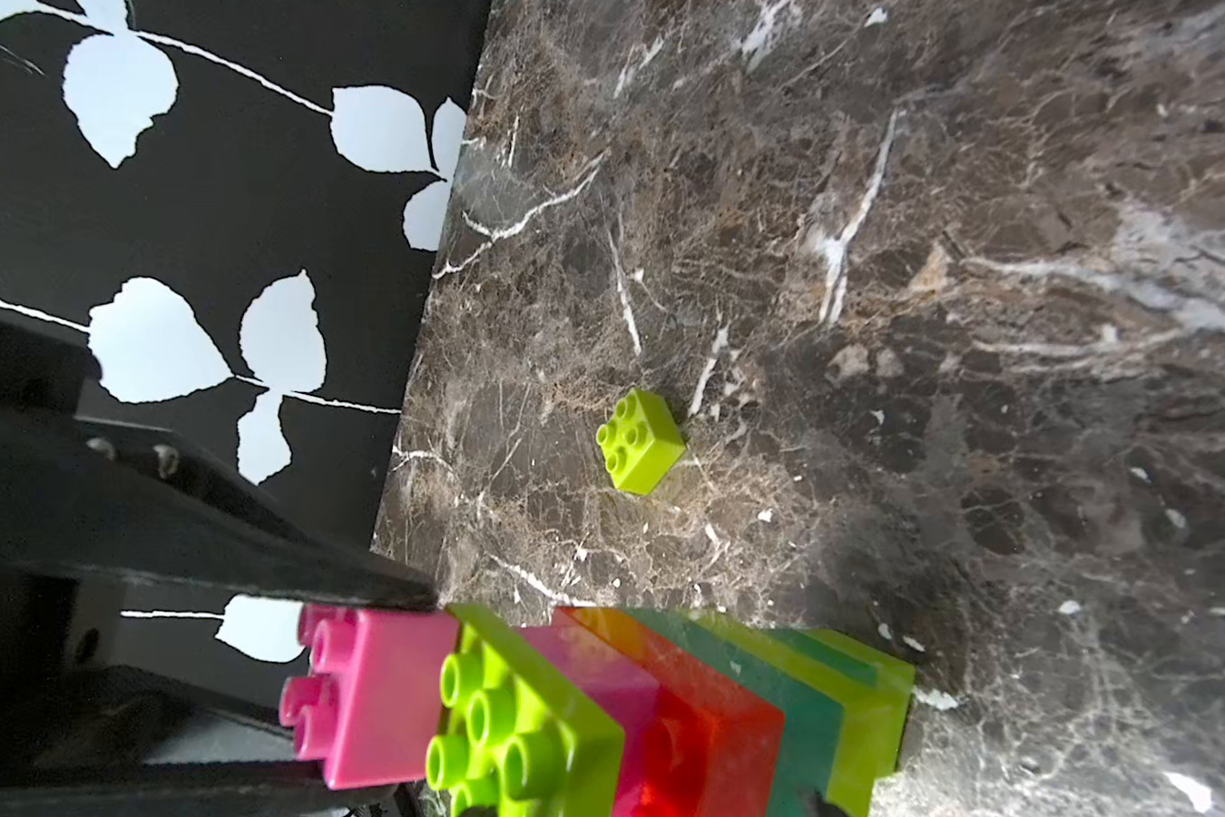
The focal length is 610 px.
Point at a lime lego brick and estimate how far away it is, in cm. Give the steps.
Pixel: (637, 438)
Endpoints: (610, 475), (667, 408)
Span in pixels = sqrt((667 - 610)**2 + (475 - 408)**2) = 88 px
Actual span ~ 3.8 cm
Distance = focal length * actual span / span in pixels = 610 * 3.8 / 88 = 26.3 cm
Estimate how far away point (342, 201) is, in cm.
57.7
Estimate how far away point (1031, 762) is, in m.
0.154
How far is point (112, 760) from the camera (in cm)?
12.1
